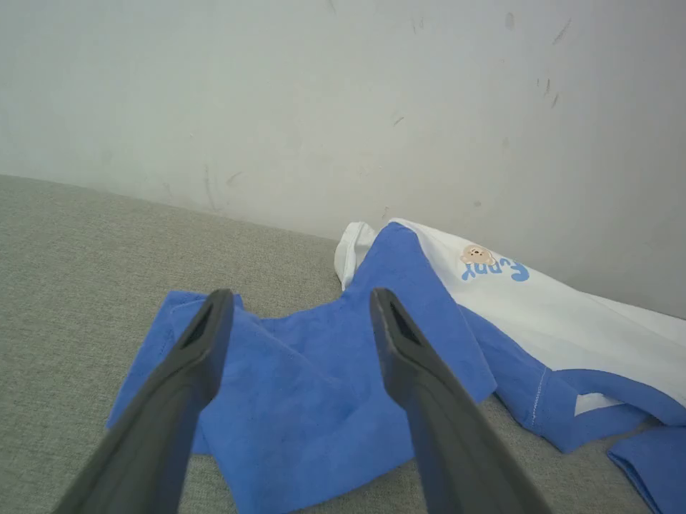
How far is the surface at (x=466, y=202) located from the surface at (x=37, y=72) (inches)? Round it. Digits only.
24
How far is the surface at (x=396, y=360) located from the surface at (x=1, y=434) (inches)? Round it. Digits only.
8
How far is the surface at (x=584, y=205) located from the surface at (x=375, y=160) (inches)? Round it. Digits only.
13
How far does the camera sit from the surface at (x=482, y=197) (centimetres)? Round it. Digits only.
53
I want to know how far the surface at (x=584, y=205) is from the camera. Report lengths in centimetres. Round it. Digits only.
54
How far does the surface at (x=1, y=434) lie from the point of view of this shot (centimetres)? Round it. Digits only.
15
